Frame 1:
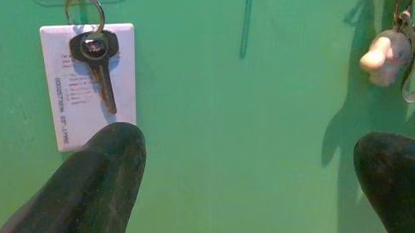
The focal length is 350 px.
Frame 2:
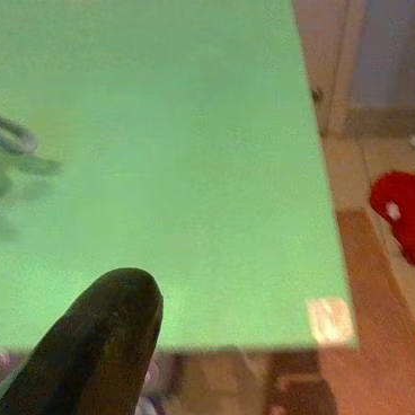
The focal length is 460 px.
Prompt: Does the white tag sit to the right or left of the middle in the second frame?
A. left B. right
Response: B

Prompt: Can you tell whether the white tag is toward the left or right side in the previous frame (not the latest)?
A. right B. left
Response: B

